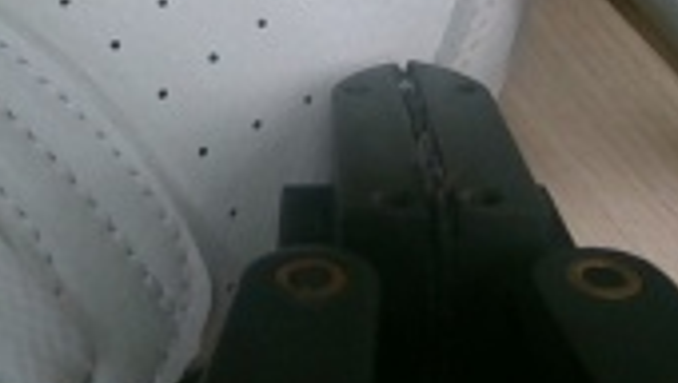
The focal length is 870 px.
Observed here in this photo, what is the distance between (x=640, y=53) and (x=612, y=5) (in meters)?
0.01

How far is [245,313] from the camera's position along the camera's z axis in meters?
0.07

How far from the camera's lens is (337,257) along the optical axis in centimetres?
7.6

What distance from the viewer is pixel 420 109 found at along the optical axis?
0.10m

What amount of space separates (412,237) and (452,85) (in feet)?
0.13

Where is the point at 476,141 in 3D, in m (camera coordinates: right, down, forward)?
(0.015, -0.005, 0.093)

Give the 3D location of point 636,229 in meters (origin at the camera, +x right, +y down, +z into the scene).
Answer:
(0.058, 0.007, 0.171)

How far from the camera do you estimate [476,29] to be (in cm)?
14.0

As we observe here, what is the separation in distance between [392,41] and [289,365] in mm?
76

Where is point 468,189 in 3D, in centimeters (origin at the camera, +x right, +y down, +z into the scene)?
(1.2, 0.0, 8.4)

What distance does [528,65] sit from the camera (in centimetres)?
16.6

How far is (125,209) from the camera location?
102mm

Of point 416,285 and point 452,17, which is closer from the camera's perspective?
point 416,285

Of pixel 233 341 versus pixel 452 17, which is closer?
pixel 233 341

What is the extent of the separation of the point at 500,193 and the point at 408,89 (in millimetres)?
34

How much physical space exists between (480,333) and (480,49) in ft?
0.23

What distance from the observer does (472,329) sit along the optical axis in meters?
0.08

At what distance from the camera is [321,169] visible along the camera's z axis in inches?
4.77

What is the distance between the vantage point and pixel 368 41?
0.13 metres
